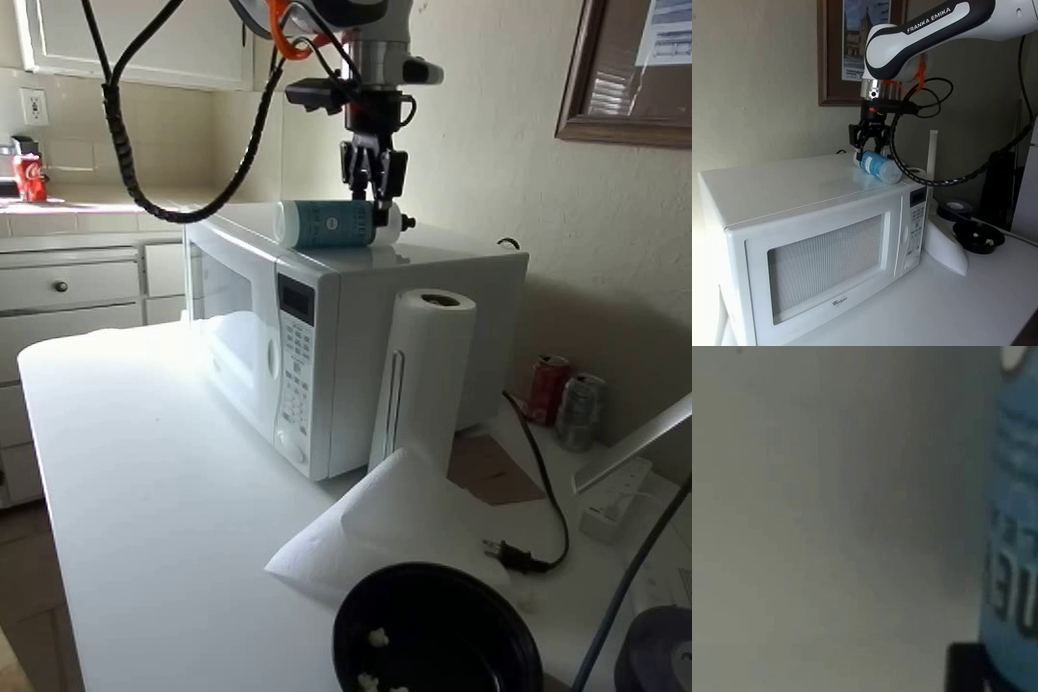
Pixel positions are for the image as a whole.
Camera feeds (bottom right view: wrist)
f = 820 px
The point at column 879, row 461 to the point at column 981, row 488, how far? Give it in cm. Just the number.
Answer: 2.3
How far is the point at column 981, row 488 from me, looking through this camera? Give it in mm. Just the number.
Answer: 181
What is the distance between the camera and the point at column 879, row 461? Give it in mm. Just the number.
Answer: 181
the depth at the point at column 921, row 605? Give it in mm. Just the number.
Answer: 193
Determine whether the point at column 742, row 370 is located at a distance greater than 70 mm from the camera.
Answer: yes
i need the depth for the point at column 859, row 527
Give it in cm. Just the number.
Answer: 18.7
